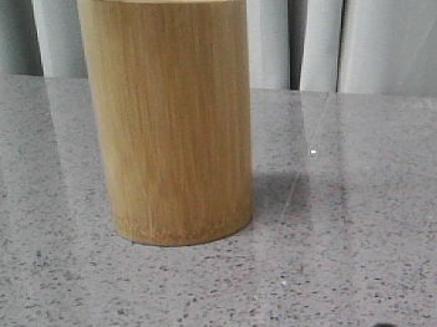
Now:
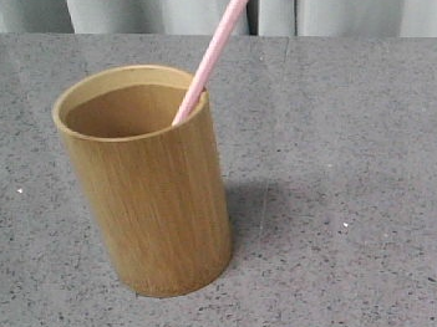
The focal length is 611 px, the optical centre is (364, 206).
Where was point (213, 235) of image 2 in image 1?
[233, 167]
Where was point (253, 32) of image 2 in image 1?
[294, 87]
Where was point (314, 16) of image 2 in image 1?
[356, 72]
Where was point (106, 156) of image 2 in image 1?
[125, 18]
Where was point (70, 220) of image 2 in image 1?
[74, 187]
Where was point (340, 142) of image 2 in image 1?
[379, 154]
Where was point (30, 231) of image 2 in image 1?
[27, 192]
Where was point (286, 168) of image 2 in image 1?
[319, 167]
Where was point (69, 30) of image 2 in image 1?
hidden
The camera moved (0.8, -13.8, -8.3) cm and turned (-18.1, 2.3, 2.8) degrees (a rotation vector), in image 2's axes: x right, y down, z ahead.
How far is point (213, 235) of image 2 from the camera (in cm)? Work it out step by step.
Match in image 1: (233, 167)
Lens distortion: small
With the camera's turn undone = (233, 167) rotated by (18.1, -2.3, -2.8) degrees = (189, -31)
Disparity in y = -31 - 235 = -266 px
Pixels from centre = -31 - 206 = -237 px
Depth = (focal length * move down - pixels from centre * move ahead) / disparity = (611 * (-13.8) - (-237) * (-8.3)) / (-266) = (-8431.8 - 1967.1) / (-266) = -10398.9 / (-266) = 39.1 cm
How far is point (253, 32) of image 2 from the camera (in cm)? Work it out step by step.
Match in image 1: (294, 87)
Lens distortion: small
With the camera's turn undone = (294, 87) rotated by (18.1, -2.3, -2.8) degrees = (247, -131)
Disparity in y = -131 - 32 = -163 px
Pixels from centre = -131 - 206 = -337 px
Depth = (focal length * move down - pixels from centre * move ahead) / disparity = (611 * (-13.8) - (-337) * (-8.3)) / (-163) = (-8431.8 - 2797.1) / (-163) = -11228.9 / (-163) = 68.9 cm
